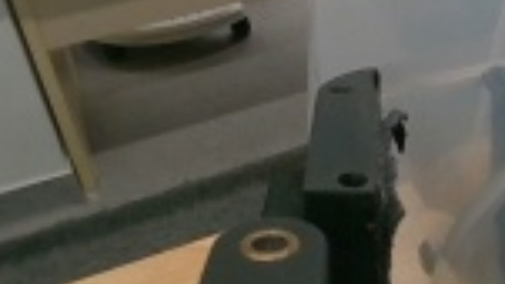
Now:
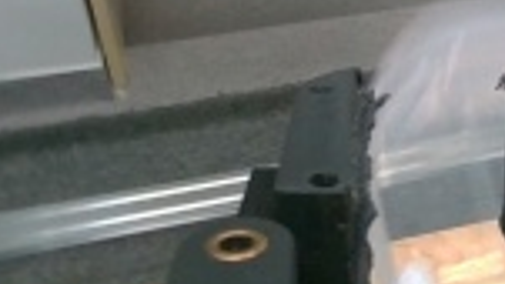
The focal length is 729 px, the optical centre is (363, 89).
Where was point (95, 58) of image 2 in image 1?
[64, 165]
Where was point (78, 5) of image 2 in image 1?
[43, 117]
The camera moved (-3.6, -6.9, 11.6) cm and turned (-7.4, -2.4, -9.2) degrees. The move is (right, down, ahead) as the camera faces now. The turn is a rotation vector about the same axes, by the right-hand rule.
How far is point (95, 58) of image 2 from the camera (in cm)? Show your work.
Same point in image 1: (64, 165)
Lens distortion: small
With the camera's turn undone = (64, 165) rotated by (7.4, 2.4, 9.2) degrees = (99, 25)
Parallax in y = 25 - 58 = -33 px
Pixels from centre = 25 - 89 = -64 px
Depth = (focal length * move down - pixels from centre * move ahead) / parallax = (729 * (-6.9) - (-64) * 11.6) / (-33) = (-5030.1 - (-742.4)) / (-33) = -4287.7 / (-33) = 129.9 cm
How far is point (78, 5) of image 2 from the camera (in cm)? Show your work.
Same point in image 1: (43, 117)
Lens distortion: small
With the camera's turn undone = (43, 117) rotated by (7.4, 2.4, 9.2) degrees = (84, -25)
Parallax in y = -25 - 5 = -30 px
Pixels from centre = -25 - 89 = -114 px
Depth = (focal length * move down - pixels from centre * move ahead) / parallax = (729 * (-6.9) - (-114) * 11.6) / (-30) = (-5030.1 - (-1322.4)) / (-30) = -3707.7 / (-30) = 123.6 cm
